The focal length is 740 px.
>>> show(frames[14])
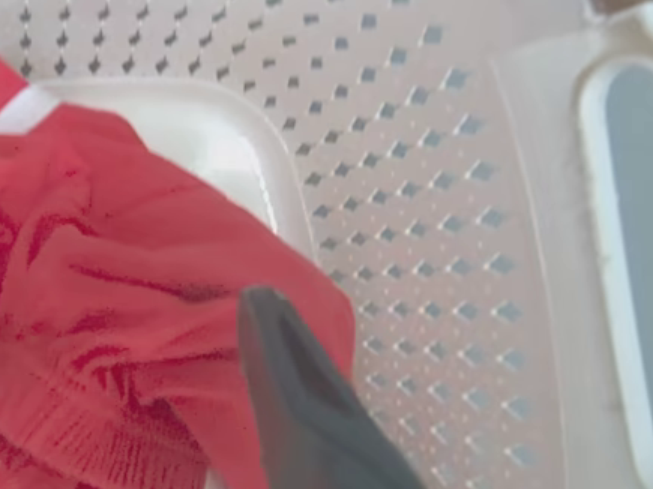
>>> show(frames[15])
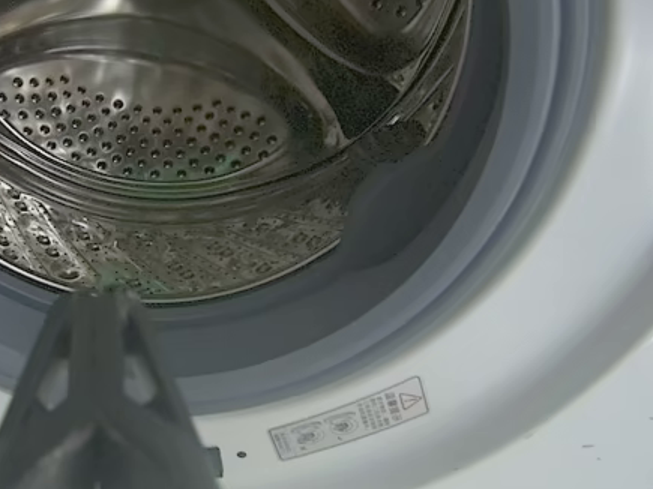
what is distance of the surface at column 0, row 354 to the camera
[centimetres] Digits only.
35.6
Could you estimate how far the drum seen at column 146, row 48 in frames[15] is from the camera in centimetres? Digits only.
66.6
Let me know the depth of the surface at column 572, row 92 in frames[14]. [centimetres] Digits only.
22.0
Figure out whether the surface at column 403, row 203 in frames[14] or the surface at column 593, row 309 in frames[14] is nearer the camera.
surface at column 593, row 309 in frames[14]
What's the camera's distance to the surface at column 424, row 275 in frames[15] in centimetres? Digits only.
36.1
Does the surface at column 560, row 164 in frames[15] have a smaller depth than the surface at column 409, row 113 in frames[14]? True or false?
false
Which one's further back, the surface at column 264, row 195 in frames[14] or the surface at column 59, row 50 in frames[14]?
surface at column 264, row 195 in frames[14]
